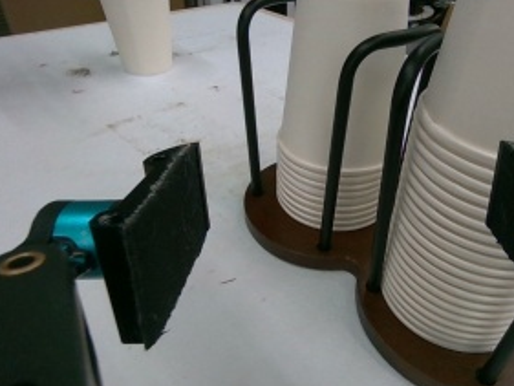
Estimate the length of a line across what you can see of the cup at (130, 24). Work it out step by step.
Physical span ~ 5.9 cm
Endpoints: (110, 25), (168, 23)
Span in the image = sqrt((168 - 110)**2 + (25 - 23)**2) = 58 px
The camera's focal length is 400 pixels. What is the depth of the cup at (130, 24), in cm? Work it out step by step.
Distance from the camera = focal length * physical span / span in the image = 400 * 5.9 / 58 = 40.7 cm
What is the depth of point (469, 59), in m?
0.126
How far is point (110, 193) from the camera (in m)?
0.274
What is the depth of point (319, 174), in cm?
21.7
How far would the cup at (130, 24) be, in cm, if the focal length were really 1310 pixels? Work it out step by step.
Distance from the camera = focal length * physical span / span in the image = 1310 * 5.9 / 58 = 133.3 cm
